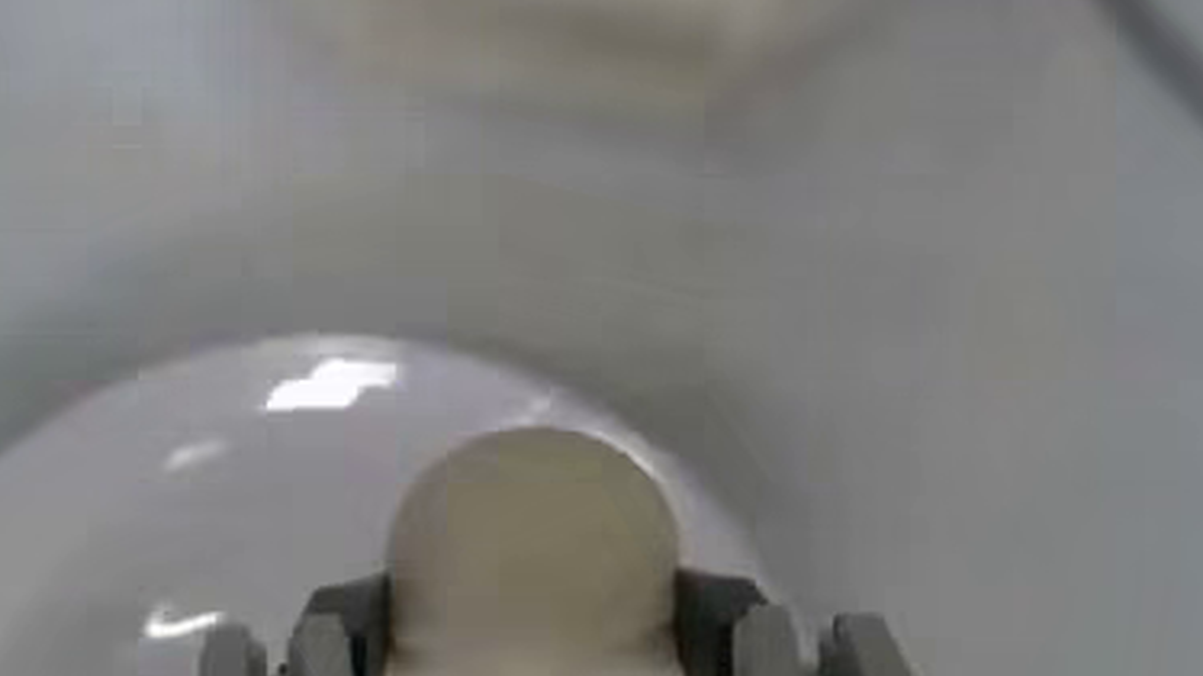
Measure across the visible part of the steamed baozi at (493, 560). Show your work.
Real size ≈ 6.4 cm
Edge pixels: (387, 560), (680, 560)
Size in pixels = 680 − 387 = 293 px
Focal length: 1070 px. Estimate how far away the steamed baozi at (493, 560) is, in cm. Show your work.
Distance from the camera = focal length × real size ÷ size in pixels = 1070 × 6.4 ÷ 293 = 23.4 cm
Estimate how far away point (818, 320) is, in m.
0.383
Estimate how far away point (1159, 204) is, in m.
0.398
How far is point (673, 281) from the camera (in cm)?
38.0
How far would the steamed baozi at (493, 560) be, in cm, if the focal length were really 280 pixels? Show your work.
Distance from the camera = focal length × real size ÷ size in pixels = 280 × 6.4 ÷ 293 = 6.1 cm
